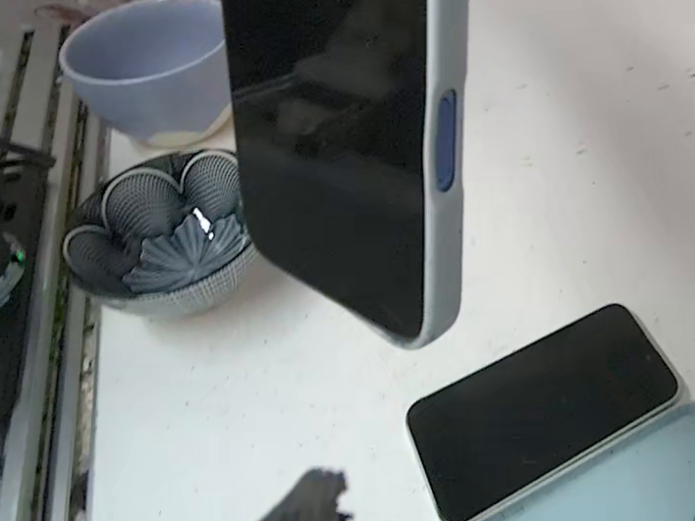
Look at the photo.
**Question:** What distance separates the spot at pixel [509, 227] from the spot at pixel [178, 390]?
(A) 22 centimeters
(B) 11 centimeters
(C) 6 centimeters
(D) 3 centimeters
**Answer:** (A)

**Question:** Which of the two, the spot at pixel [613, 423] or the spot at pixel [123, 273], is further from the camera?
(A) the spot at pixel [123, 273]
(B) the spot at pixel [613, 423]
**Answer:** (A)

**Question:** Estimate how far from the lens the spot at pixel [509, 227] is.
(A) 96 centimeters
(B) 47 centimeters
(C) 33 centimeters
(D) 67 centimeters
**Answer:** (B)

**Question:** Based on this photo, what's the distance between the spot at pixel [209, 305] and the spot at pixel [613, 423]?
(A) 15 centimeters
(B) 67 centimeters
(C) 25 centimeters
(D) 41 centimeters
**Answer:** (C)

